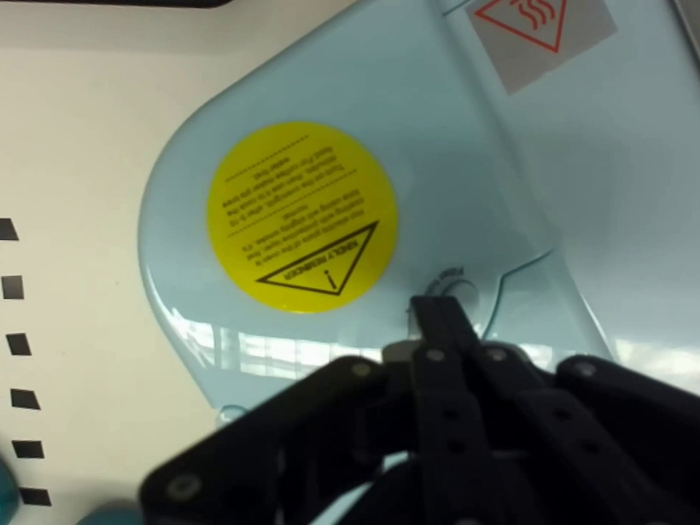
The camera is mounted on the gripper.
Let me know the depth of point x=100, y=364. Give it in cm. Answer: I'd estimate 43.3cm.
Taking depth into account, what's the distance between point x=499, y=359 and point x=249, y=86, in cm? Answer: They're about 11.5cm apart.
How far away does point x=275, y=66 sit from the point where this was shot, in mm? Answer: Estimated at 169mm.
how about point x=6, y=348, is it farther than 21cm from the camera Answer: yes
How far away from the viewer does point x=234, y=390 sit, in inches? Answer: Depth: 8.0in.
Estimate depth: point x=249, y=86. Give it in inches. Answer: About 6.8in.
